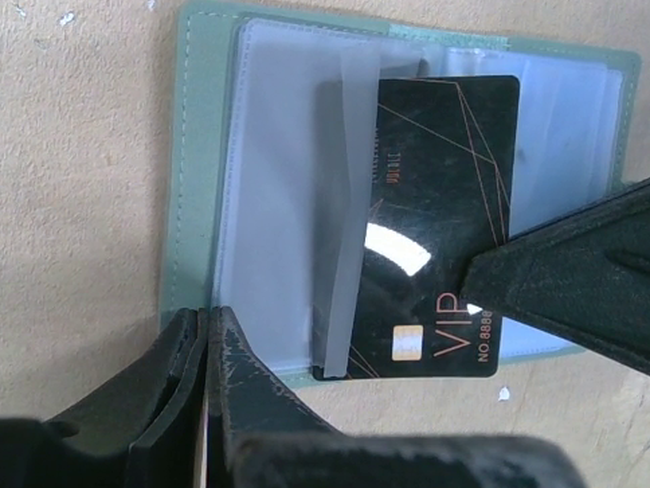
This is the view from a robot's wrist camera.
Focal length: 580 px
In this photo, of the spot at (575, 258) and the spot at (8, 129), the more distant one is the spot at (575, 258).
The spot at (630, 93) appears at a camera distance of 21 cm.
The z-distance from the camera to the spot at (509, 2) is 18 cm.
